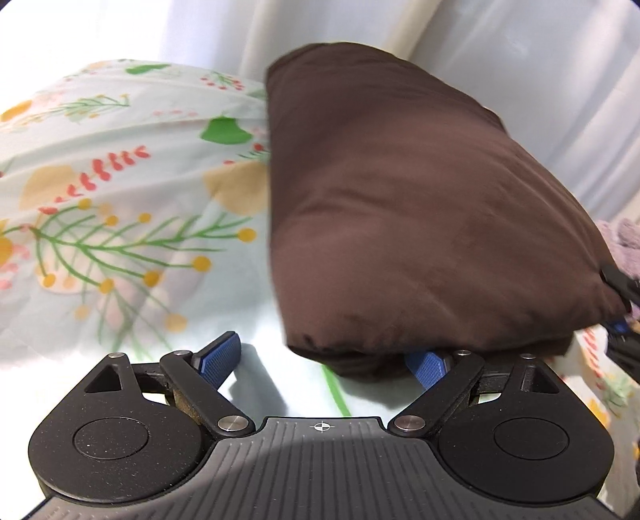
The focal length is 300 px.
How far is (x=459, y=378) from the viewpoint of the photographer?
0.255 feet

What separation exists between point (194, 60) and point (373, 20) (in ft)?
1.096

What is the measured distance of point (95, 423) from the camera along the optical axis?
0.048m

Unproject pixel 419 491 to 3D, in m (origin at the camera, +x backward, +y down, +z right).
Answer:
(-0.040, 0.041, 0.018)

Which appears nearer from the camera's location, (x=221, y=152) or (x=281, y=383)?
(x=281, y=383)

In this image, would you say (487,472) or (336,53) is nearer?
(487,472)

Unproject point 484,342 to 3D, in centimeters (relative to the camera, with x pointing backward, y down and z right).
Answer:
(-10.3, 3.1, 6.5)

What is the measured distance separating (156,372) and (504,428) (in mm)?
103

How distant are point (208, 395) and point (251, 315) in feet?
0.334

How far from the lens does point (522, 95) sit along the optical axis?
40.4 cm

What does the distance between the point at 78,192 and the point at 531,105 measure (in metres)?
0.704

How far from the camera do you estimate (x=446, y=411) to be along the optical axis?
64 mm

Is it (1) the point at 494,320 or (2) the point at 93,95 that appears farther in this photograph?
(2) the point at 93,95

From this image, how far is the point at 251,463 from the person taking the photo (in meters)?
0.048

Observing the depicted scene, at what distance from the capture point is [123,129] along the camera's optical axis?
0.248 meters

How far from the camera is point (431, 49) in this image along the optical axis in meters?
0.386

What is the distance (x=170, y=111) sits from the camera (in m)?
0.295

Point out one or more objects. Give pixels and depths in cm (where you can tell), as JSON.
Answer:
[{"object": "folded brown garment", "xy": [420, 192]}, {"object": "floral sheet", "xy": [120, 240], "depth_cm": 17.1}]
